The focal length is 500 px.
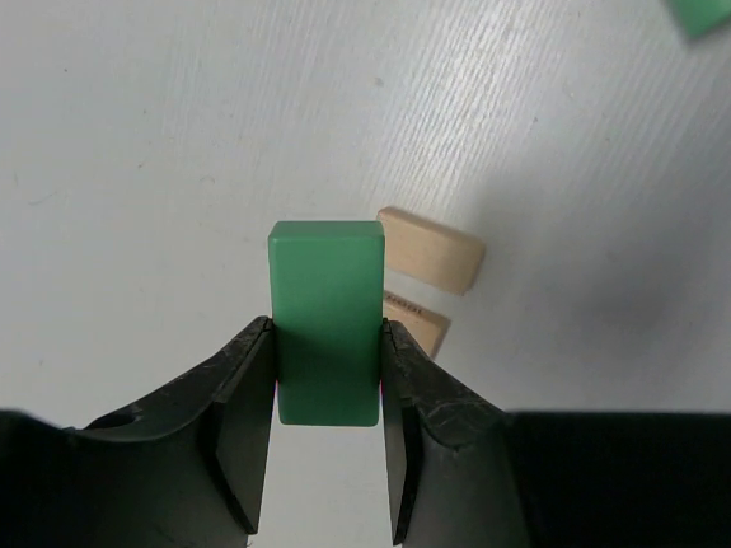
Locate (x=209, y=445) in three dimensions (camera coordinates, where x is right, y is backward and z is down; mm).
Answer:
(-24, -76, 27)

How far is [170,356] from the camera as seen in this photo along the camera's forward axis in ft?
1.221

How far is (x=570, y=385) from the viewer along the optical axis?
0.277 metres

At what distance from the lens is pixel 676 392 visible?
0.849 feet

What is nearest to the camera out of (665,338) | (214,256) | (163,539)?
(163,539)

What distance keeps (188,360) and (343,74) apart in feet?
0.758

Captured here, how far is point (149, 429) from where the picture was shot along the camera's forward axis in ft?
0.225

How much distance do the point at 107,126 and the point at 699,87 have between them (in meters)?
0.347

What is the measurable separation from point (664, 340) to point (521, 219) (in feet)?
0.305

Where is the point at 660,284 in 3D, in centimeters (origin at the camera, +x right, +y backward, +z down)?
(14.5, -24.9, 0.5)

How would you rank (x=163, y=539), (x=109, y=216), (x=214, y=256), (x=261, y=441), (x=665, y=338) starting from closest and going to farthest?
1. (x=163, y=539)
2. (x=261, y=441)
3. (x=665, y=338)
4. (x=214, y=256)
5. (x=109, y=216)

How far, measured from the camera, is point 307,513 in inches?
14.41

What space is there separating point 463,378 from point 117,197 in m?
0.268

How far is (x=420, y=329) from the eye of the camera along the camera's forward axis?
0.284m

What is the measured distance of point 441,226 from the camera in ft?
0.912

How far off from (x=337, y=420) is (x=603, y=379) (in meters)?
0.182

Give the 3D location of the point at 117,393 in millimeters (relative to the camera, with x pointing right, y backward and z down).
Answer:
(-204, -402, 99)

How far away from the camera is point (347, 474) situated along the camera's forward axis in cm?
34.4

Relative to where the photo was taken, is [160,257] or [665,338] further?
[160,257]

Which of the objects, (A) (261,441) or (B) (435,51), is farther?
(B) (435,51)

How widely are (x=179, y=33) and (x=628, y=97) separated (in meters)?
0.255

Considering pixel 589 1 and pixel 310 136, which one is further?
pixel 310 136

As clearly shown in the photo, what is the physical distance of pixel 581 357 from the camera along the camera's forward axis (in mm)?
271
